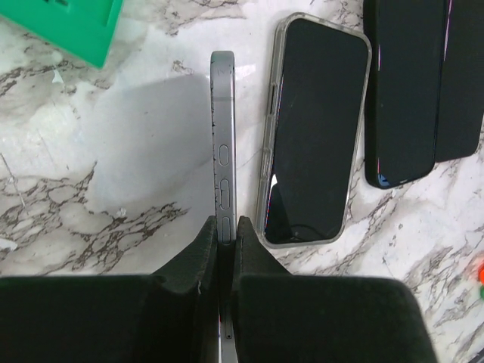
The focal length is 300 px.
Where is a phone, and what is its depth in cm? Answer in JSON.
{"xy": [320, 69], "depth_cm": 19.2}
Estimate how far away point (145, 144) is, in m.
0.165
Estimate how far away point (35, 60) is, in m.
0.136
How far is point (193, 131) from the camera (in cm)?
17.5
